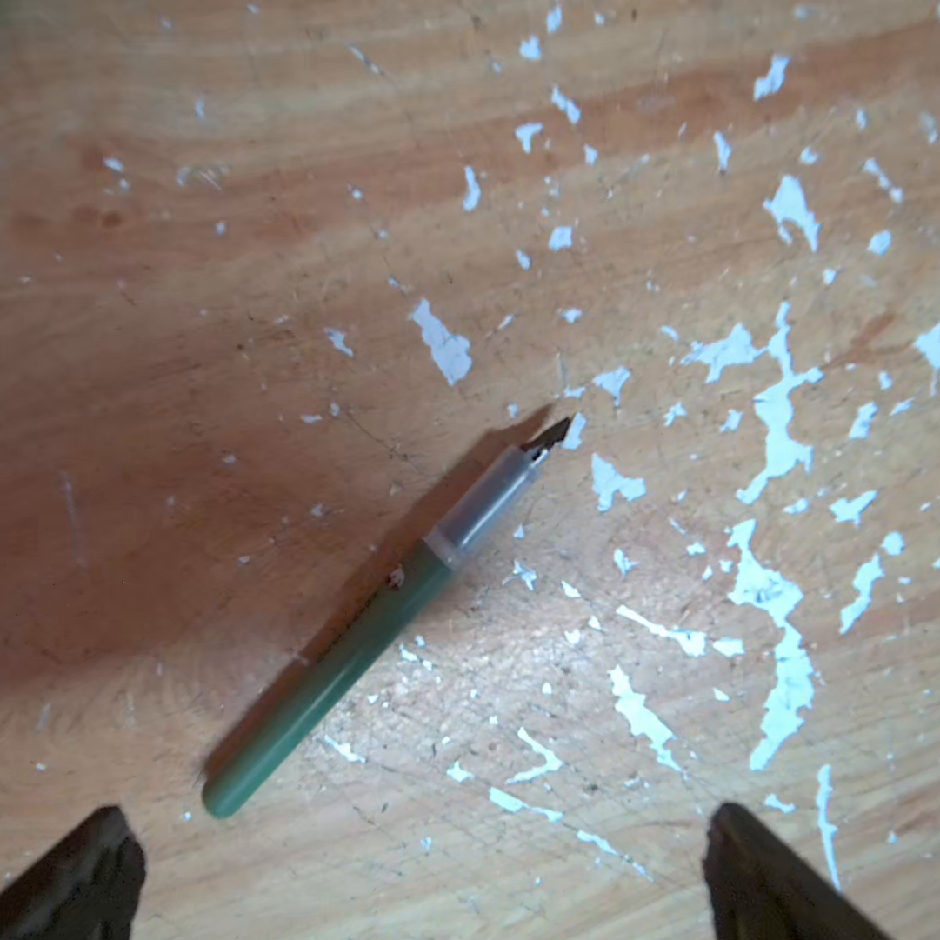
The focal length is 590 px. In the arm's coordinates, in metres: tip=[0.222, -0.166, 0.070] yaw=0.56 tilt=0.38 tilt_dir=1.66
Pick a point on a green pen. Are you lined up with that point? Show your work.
Green pen: at (420, 577)
Spot straight below the gripper: (371, 685)
Gap right in the image ≈ 0.011 m
Gap up in the image ≈ 0.029 m
Image right, in the arm's axes = (cos(yaw), sin(yaw)) = (cos(0.56), sin(0.56)) = (0.847, 0.531)
Image up, in the arm's axes = (-sin(yaw), cos(yaw)) = (-0.531, 0.847)
Move = gap right × image right + gap up × image up = 0.011 × (0.847, 0.531) + 0.029 × (-0.531, 0.847) = (-0.006, 0.030) m
Goal = tip + move = (0.222, -0.166) + (-0.006, 0.030) = (0.216, -0.136) m
Length of the move = √((-0.006)² + 0.030²) = 0.031 m
Lined up (within 0.02 m)? 0.031 ≥ 0.02, so no
